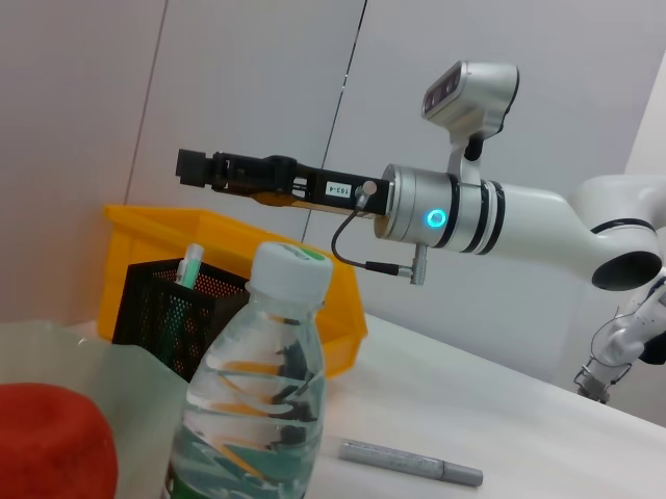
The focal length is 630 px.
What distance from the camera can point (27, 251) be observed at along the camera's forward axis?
20.20 inches

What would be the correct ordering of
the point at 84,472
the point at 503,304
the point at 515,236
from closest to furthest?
the point at 84,472
the point at 515,236
the point at 503,304

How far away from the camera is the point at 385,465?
0.471 m

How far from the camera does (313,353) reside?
0.256 meters

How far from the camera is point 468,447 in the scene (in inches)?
21.72

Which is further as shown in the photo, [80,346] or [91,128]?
[91,128]

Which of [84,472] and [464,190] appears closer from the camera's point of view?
[84,472]

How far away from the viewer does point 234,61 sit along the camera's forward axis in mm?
677

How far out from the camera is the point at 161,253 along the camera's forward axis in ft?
1.745

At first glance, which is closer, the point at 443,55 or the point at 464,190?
the point at 464,190

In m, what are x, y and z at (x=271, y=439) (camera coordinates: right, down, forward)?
(-0.021, 0.071, 0.240)

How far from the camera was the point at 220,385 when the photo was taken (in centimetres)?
24.4

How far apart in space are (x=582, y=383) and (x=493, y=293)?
127.2cm

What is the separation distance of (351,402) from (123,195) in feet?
0.932

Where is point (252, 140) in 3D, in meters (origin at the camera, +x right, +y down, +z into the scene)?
(-0.087, -0.133, 0.753)

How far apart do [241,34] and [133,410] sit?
0.429 metres

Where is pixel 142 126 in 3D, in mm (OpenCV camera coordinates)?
(-169, -116, 586)

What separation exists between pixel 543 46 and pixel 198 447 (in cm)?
74.2

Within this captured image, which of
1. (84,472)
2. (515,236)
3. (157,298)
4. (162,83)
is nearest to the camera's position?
(84,472)

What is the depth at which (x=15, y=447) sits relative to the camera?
0.279m

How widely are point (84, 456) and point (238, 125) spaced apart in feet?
1.565

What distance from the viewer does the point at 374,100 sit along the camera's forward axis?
2.960 feet

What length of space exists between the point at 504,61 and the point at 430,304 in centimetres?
34.0
